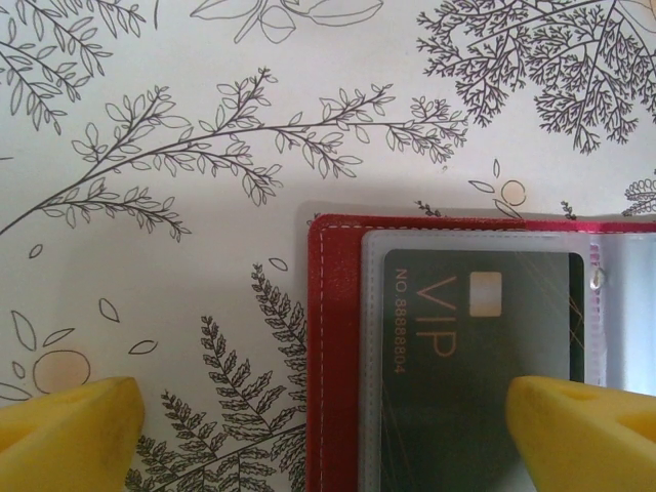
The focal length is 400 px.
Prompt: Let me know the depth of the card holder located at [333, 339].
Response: 9.6 cm

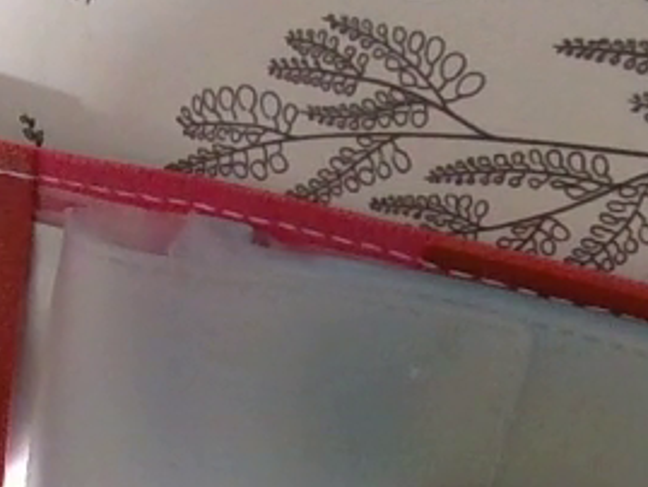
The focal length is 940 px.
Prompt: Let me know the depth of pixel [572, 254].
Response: 9.0 cm

